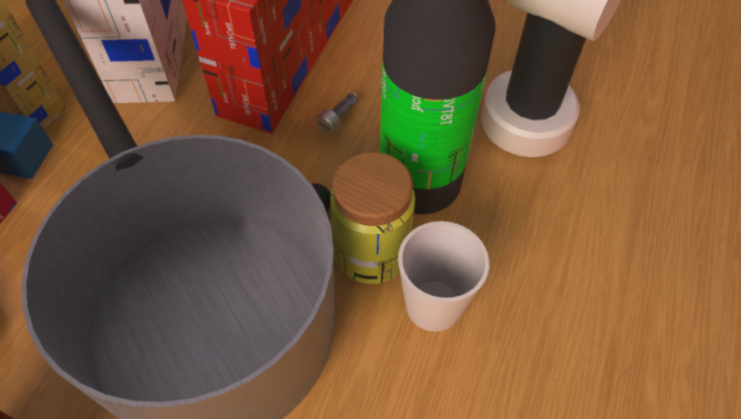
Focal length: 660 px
Question: Give the depth of the spot at pixel [108, 375] relative to the camera. [centimeters]
Answer: 50

Question: Depth reading at the cup seen at [440, 272] in centimeters?
Answer: 53

Question: Given the bolt seen at [334, 116] and the jar seen at [370, 216], return the one farther from the camera.
Answer: bolt

